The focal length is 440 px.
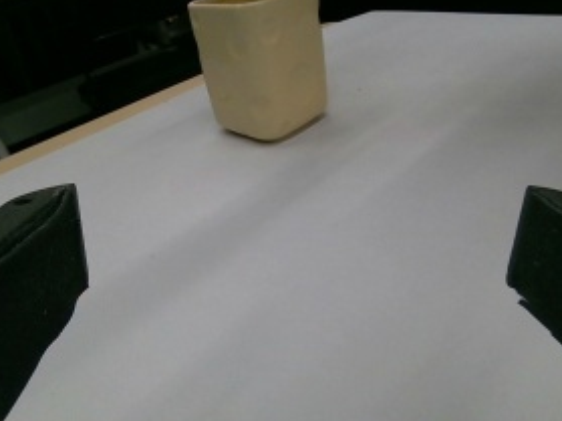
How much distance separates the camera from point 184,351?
0.203 metres

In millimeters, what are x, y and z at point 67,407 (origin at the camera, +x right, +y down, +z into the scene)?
(-92, 85, 186)

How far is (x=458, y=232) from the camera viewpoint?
0.245m

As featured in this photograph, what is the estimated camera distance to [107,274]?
255 mm

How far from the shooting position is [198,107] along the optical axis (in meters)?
0.461

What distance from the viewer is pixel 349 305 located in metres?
0.213

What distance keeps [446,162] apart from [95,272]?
241 mm

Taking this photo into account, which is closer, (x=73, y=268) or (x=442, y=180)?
(x=73, y=268)

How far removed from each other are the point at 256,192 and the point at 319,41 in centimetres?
13.7

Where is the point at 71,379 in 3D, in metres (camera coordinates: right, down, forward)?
(-0.096, 0.077, 0.197)

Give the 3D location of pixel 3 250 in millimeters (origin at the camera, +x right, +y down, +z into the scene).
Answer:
(-43, 6, 66)

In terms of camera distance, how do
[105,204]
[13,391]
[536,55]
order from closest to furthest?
[13,391], [105,204], [536,55]

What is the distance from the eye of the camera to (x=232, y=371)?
19.1 cm

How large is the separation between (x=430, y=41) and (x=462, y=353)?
456 mm

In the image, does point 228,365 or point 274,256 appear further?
point 274,256

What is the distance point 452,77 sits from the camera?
0.433m

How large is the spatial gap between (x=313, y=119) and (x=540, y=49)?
27.2cm

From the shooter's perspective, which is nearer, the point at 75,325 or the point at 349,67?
the point at 75,325

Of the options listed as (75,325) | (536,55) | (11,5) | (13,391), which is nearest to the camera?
(13,391)

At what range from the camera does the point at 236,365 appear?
19.3 centimetres

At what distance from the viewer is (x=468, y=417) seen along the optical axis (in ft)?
0.533

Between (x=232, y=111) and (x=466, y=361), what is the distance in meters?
0.261

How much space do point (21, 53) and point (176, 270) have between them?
5.340 ft
